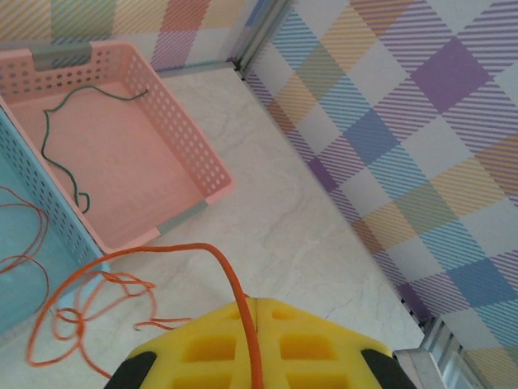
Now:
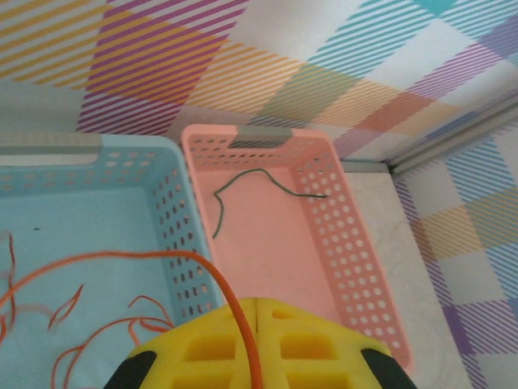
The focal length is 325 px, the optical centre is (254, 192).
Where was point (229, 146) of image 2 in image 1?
[36, 69]
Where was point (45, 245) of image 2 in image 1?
out of view
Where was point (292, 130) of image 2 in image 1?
[90, 43]
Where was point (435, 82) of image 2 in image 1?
out of view
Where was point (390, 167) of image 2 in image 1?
[237, 63]
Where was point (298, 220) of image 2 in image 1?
[137, 118]
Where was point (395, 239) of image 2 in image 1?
[244, 117]
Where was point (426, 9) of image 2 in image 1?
out of view
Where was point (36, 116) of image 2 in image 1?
out of view
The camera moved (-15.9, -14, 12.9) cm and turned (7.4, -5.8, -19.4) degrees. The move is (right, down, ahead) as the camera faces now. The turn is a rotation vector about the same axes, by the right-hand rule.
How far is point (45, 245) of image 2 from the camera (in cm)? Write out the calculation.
In image 1: out of view, so can't triangulate
Depth ≈ 27.1 cm
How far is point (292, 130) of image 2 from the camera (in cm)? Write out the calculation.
In image 1: (90, 43)
Lens distortion: small
Corrected for the turn = (90, 43) rotated by (-7.4, 5.8, 19.4) degrees = (182, 59)
Shift in x = 182 - 292 = -110 px
Pixels from centre = 182 - 254 = -72 px
Depth = (focal length * move right - pixels from centre * move ahead) / shift = (325 * (-15.9) - (-72) * 12.9) / (-110) = (-5167.5 - (-928.8)) / (-110) = -4238.7 / (-110) = 38.5 cm
